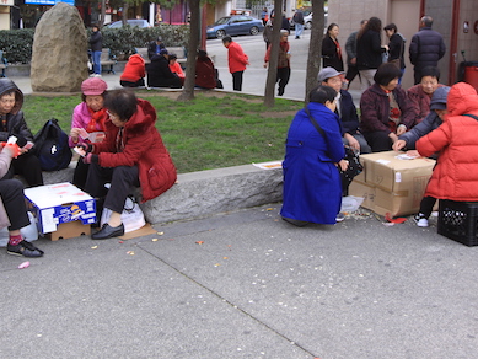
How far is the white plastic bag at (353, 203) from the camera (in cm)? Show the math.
Opposite edges: (341, 200), (364, 200)
Actual size ~ 20.6 cm
Size in the image = 364 - 341 = 23 px
Focal length ~ 640 px
Distance from the camera = focal length * actual size / size in the image = 640 * 20.6 / 23 = 573.2 cm
